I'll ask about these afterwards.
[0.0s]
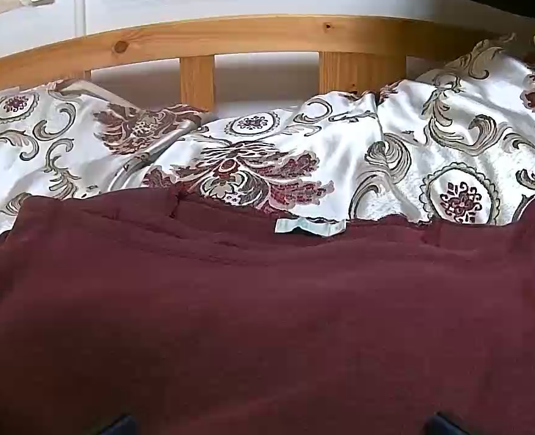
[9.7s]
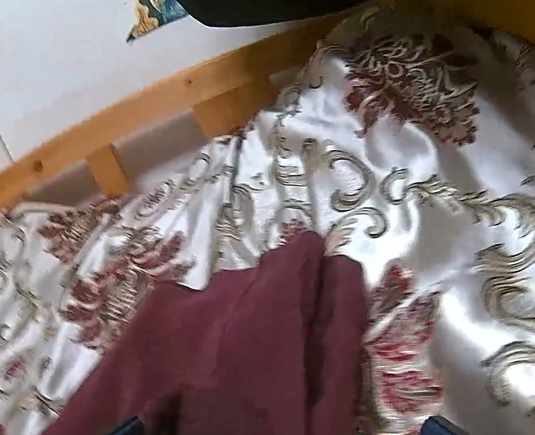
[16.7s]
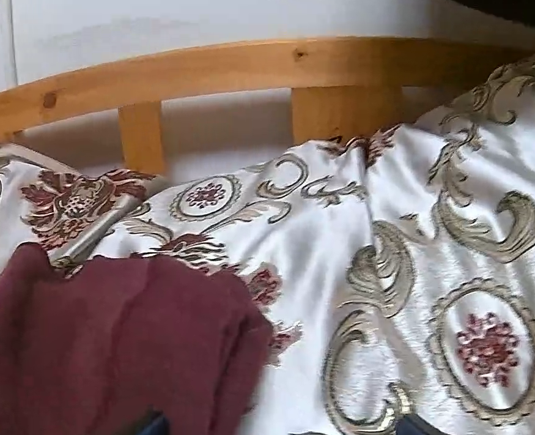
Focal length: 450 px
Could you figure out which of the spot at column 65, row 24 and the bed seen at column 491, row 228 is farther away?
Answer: the spot at column 65, row 24
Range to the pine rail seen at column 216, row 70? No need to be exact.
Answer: ~48 cm
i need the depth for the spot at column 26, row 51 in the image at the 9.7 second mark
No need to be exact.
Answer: ~70 cm
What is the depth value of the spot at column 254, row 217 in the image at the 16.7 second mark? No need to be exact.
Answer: ~37 cm
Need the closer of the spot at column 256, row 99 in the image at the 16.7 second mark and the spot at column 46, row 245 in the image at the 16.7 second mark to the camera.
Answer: the spot at column 46, row 245 in the image at the 16.7 second mark
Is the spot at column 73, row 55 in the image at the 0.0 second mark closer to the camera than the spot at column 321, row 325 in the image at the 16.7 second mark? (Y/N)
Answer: N
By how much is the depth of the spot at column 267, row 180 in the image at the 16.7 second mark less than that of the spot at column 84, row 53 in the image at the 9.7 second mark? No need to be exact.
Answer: 29 cm
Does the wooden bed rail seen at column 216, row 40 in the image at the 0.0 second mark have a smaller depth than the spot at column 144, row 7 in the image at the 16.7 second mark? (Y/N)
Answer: N
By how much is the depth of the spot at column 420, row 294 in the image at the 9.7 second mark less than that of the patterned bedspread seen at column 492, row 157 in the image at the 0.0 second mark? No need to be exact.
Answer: 14 cm
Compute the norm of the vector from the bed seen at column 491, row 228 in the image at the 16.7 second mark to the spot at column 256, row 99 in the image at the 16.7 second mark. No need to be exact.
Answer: ~32 cm
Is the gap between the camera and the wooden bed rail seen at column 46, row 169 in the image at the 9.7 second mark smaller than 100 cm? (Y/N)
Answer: Y
